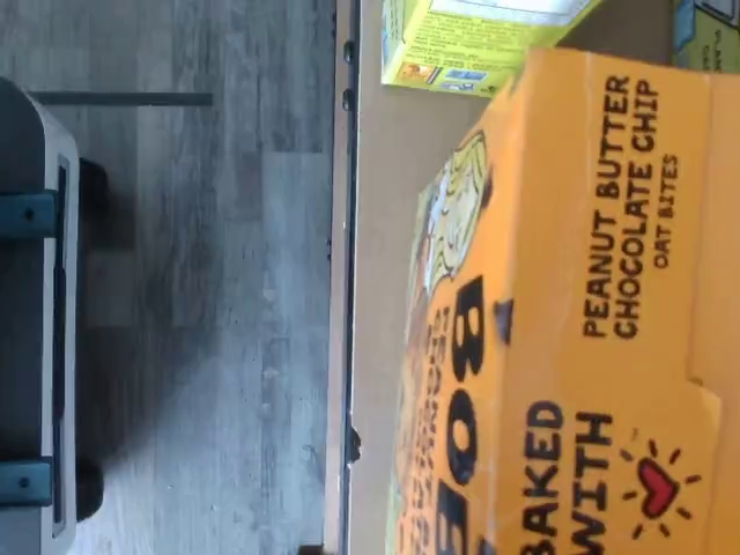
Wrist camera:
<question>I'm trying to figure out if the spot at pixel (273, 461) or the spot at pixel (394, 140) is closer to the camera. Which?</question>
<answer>the spot at pixel (394, 140)</answer>
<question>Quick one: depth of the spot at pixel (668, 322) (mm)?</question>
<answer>about 126 millimeters</answer>
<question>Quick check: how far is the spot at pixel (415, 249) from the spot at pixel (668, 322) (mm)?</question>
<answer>about 138 millimeters</answer>
